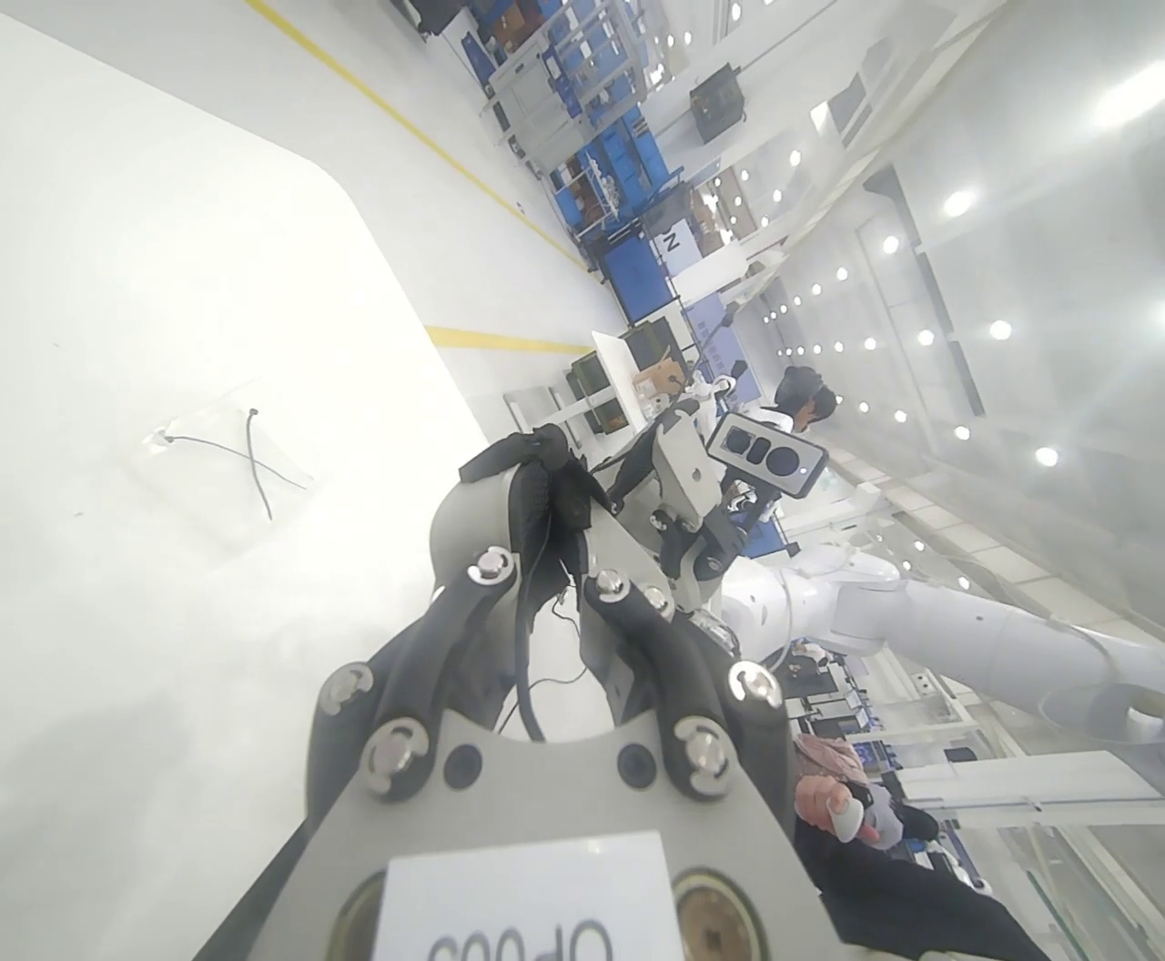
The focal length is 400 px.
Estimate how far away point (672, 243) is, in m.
6.06
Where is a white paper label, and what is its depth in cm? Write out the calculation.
Position in the image: (588, 899)
Edges: (384, 896), (672, 896)
Size in pixels = 672 - 384 = 288 px
Physical size ≈ 3.4 cm
Depth = focal length * physical size / size in pixels = 400 * 3.4 / 288 = 4.7 cm
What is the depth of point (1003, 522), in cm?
503.8
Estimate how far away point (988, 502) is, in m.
5.16
